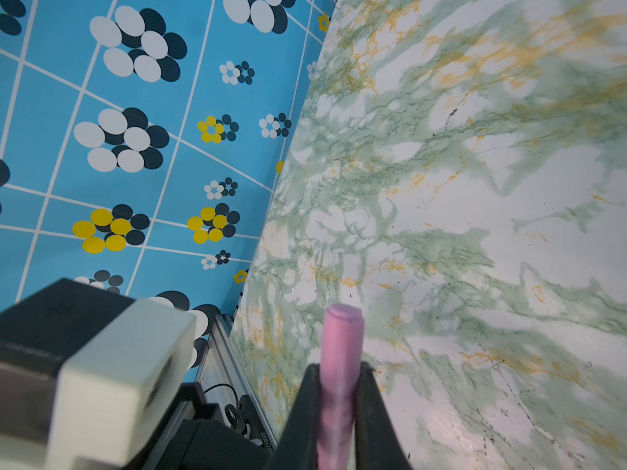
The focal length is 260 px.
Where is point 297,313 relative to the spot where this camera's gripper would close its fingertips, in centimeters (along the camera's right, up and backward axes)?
(-2.8, -6.2, -30.5)

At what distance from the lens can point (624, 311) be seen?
147 millimetres

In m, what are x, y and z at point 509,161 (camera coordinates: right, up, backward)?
(0.168, 0.059, -0.210)

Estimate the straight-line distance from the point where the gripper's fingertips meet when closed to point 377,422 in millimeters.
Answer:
31

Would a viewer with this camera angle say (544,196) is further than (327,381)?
Yes

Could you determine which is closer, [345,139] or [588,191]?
[588,191]

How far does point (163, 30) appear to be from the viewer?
1.419ft

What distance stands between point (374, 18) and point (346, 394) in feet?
1.56

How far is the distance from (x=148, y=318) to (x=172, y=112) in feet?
1.59

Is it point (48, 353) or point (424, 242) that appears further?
point (424, 242)

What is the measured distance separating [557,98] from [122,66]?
55.6 centimetres

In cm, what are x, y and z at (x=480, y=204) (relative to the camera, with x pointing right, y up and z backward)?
(15.0, 2.6, -22.3)

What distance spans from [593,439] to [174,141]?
604 mm

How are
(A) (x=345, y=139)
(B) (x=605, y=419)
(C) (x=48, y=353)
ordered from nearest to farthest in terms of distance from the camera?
(C) (x=48, y=353), (B) (x=605, y=419), (A) (x=345, y=139)

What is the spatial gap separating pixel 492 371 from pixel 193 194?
0.53 meters

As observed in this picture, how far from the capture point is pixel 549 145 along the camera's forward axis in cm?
19.0

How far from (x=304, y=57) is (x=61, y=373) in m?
0.63

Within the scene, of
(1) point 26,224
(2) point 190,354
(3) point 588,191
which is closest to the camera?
(2) point 190,354

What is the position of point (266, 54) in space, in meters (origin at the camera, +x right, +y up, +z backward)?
(-0.091, 0.336, -0.520)

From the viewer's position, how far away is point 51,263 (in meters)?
0.46

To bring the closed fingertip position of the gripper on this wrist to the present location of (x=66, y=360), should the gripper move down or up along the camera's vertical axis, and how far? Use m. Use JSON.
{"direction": "up", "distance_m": 0.019}

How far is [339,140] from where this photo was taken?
0.40 metres

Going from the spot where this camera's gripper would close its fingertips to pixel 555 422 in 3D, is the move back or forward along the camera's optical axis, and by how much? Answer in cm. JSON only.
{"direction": "forward", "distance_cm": 6.8}

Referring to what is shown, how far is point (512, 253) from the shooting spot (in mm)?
198

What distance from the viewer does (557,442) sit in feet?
0.53

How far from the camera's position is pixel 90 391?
7.0cm

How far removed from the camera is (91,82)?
41.1 centimetres
